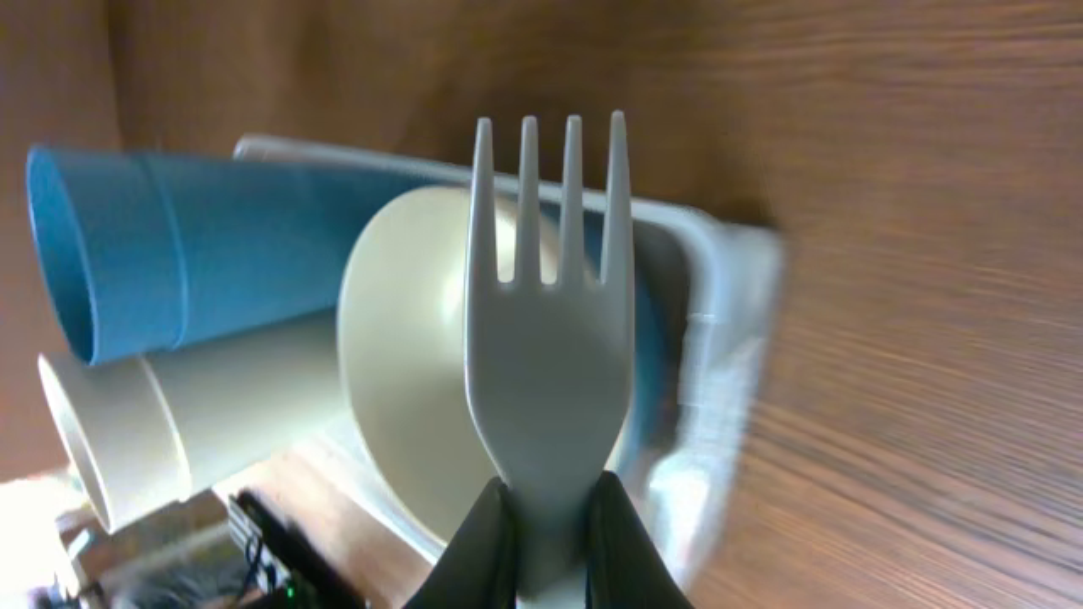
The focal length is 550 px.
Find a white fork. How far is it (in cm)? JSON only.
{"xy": [550, 339], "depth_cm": 9.0}
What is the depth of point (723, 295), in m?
0.160
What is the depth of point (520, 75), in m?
0.312
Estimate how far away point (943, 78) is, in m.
0.194
